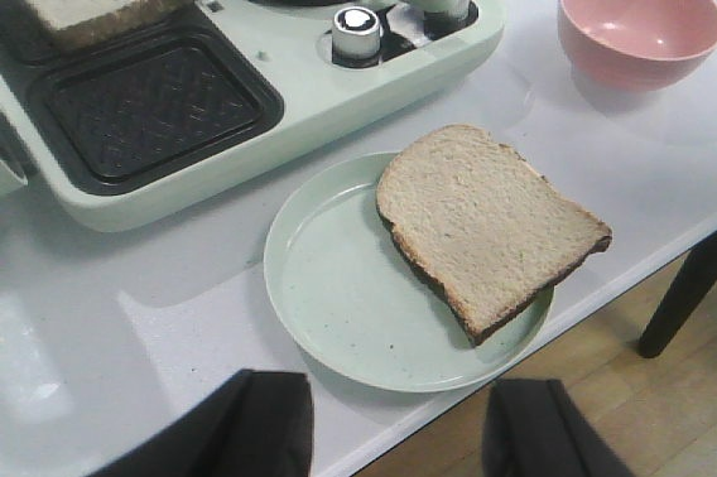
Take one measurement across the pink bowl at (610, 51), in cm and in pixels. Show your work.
Real size ≈ 12.1 cm
Opposite edges: (562, 45), (715, 45)
Size in the image = 715 − 562 = 153 px
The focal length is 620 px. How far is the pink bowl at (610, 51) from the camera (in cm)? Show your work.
Distance from the camera = focal length × real size ÷ size in the image = 620 × 12.1 ÷ 153 = 49.0 cm
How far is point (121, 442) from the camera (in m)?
0.338
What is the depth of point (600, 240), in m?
0.387
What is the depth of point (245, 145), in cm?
38.5
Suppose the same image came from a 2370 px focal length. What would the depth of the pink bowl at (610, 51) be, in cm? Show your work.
Distance from the camera = focal length × real size ÷ size in the image = 2370 × 12.1 ÷ 153 = 187.4 cm
